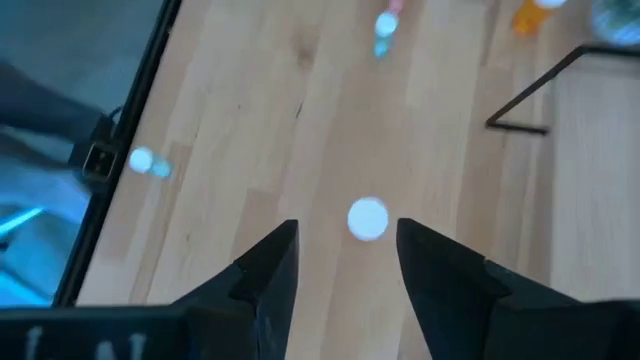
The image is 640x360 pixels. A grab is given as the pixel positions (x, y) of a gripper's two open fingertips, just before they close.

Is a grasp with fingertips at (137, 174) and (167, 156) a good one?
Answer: Yes

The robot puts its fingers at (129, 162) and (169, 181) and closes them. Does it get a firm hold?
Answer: Yes

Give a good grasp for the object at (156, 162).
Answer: [[143, 181], [161, 149]]

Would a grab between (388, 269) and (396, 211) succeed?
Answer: No

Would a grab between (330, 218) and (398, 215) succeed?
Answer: Yes

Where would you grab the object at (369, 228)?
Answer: [[345, 202], [385, 241]]

